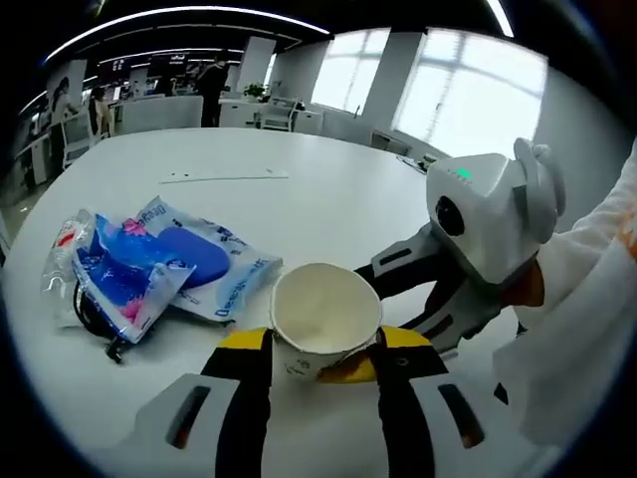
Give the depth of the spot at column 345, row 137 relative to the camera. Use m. roughly 1.437 m
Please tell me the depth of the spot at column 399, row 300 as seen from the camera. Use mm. roughly 256 mm
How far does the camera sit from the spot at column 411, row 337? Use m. roughly 0.093 m
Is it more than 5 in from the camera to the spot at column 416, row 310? yes
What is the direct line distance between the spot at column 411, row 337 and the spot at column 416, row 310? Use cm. roughly 17.8 cm
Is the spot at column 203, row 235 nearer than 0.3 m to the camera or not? yes
